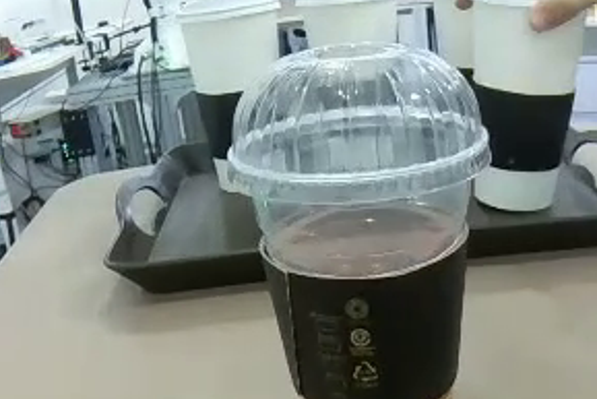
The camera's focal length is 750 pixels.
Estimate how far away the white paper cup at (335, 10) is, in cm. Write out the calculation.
True size ≈ 8.0 cm
Opposite edges: (300, 13), (397, 7)
Apparent size = √((397 - 300)² + (13 - 7)²) = 97 px
Distance from the camera = focal length × true size / apparent size = 750 × 8.0 / 97 = 61.9 cm
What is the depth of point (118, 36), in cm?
241.1
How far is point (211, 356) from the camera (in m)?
0.425
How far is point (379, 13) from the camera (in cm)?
57.9
